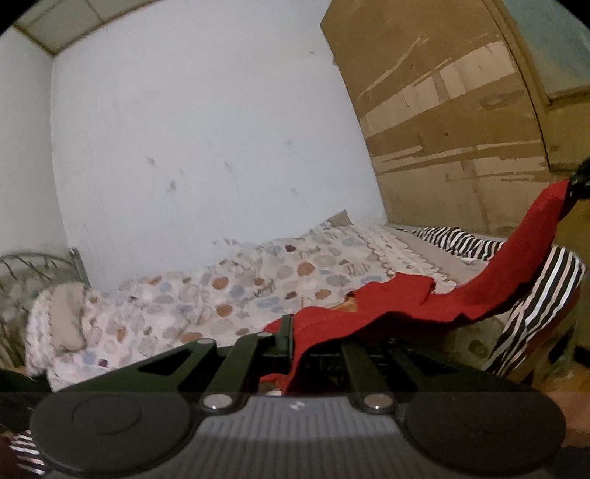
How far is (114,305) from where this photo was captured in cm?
85.0

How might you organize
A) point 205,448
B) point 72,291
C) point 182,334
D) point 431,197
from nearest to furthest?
1. point 205,448
2. point 182,334
3. point 72,291
4. point 431,197

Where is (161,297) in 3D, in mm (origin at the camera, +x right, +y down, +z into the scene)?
(-491, 148, 889)

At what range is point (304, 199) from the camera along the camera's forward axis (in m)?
1.828

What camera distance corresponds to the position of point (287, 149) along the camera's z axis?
175.7 cm

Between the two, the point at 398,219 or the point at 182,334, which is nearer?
the point at 182,334

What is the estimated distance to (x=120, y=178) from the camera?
1.575 meters

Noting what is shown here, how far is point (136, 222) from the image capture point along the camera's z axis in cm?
164.9

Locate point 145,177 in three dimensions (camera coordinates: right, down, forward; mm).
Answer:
(-1044, -539, 1613)

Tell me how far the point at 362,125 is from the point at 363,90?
0.916 feet

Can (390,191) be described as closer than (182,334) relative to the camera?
No

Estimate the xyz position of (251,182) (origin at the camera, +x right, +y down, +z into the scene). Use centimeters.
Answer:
(-31.1, -48.4, 175.3)

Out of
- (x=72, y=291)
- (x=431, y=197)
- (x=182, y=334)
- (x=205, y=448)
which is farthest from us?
(x=431, y=197)

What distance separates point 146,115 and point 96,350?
161.7 centimetres

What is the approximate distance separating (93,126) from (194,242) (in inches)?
49.51

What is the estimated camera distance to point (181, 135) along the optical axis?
1.613m

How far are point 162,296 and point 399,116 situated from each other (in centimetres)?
146.8

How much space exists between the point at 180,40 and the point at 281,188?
1.485 metres

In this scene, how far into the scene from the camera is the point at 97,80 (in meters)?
1.386

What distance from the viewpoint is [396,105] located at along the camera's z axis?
1291 millimetres

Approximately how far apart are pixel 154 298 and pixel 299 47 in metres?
1.962

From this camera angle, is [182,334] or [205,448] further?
[182,334]

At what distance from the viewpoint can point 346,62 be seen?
1.555 meters
